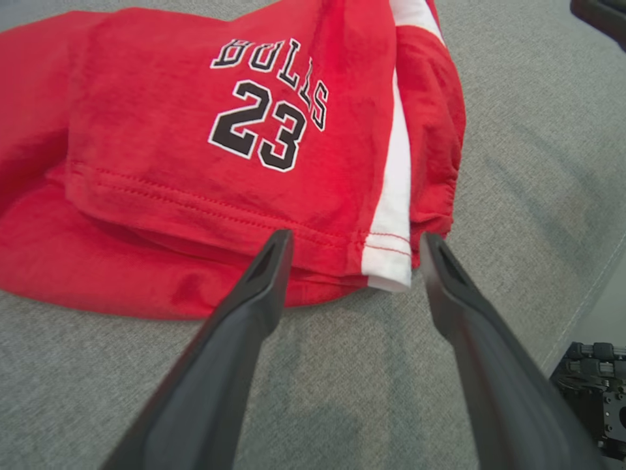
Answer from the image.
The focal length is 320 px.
- how much further is point [527, 229] than point [468, 288] from the cam
Report lengths in metres.
- 0.086m
- In this picture, how far from the camera is point [478, 25]? Report lengths in metres.
- 0.238m
- Is point [516, 376] more than 0.02m from where the picture was taken?
- Yes
- Estimate the camera's range to point [621, 78]. Report lengths in metres.
- 0.232m
- What's the range from the camera to point [596, 83]? Report lengths in metres.
- 0.224m
